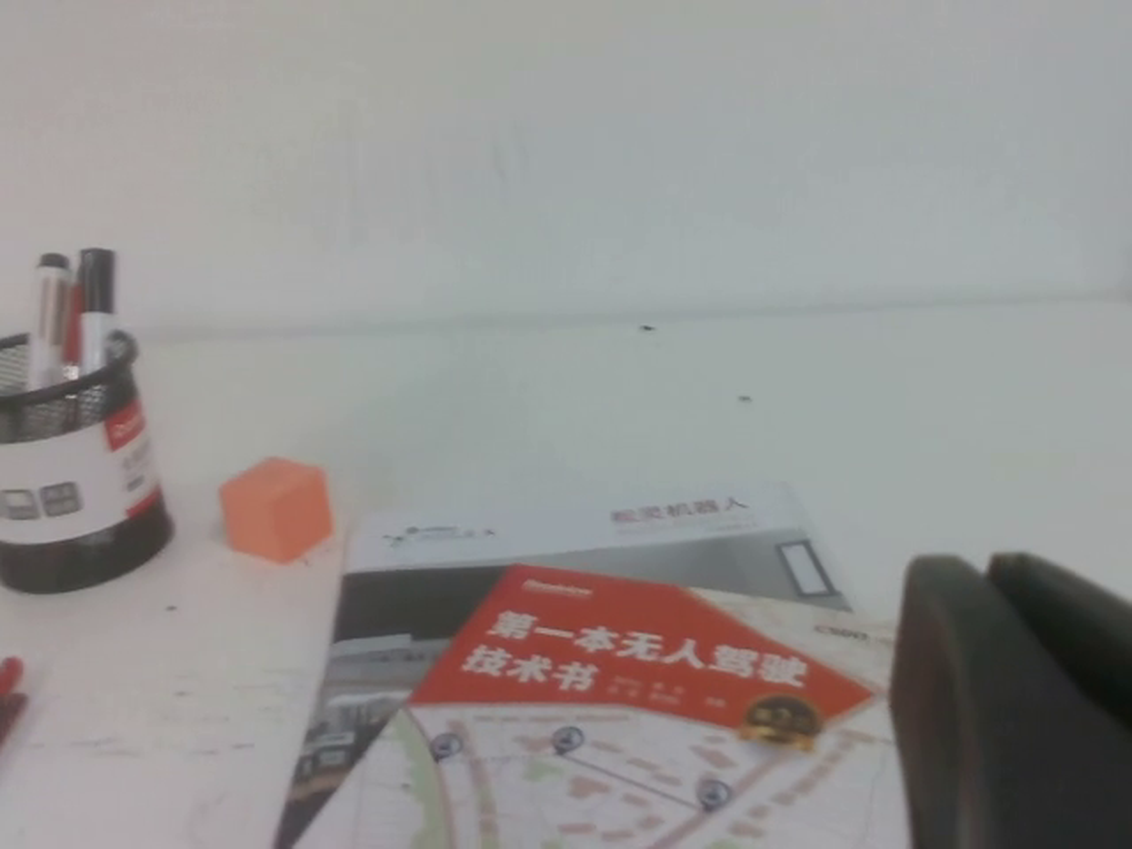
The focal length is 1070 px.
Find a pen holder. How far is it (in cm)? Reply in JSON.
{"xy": [84, 517], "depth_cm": 49.3}
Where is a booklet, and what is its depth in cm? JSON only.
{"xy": [598, 708], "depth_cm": 36.9}
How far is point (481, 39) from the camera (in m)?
0.712
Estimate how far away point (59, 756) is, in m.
0.402
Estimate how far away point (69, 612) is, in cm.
48.8
